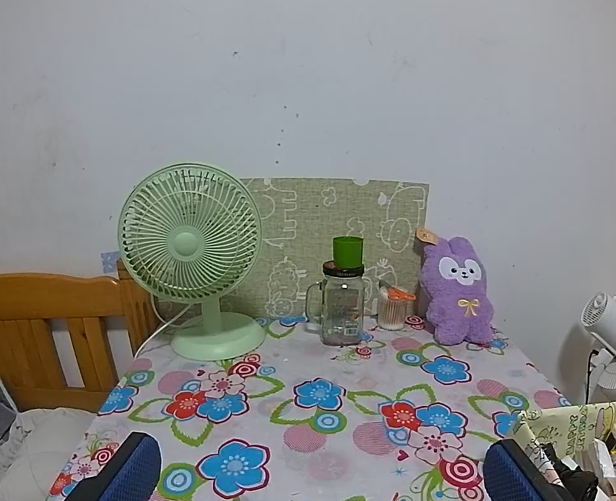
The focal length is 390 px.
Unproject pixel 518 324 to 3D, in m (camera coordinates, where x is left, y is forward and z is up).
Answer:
(-0.514, 0.841, -0.162)

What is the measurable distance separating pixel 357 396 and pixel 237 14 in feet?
2.408

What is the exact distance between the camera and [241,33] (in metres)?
0.684

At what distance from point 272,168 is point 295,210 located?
0.309 ft

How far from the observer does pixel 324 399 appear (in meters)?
0.516

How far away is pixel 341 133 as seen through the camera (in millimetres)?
739

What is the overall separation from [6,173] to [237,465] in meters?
0.833

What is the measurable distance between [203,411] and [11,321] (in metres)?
0.648

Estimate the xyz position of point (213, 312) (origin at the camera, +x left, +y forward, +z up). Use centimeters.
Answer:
(17.0, 67.8, -10.7)

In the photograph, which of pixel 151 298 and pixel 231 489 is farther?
pixel 151 298

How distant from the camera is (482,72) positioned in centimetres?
71.2

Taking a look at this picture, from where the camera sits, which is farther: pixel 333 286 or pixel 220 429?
pixel 333 286

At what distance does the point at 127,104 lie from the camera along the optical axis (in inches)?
27.58

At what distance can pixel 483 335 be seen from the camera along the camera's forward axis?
674mm

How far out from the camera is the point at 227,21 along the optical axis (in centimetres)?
67.6

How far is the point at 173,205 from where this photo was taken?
0.526m

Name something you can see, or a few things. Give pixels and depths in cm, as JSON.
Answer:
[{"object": "wooden headboard", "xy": [18, 325], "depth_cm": 74.9}, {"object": "green desk fan", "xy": [192, 258], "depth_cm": 54.2}, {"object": "purple plush bunny", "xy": [457, 290], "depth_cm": 69.0}, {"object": "small cotton-swab pot", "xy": [394, 309], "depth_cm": 73.4}]

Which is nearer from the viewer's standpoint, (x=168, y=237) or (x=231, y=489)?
(x=231, y=489)
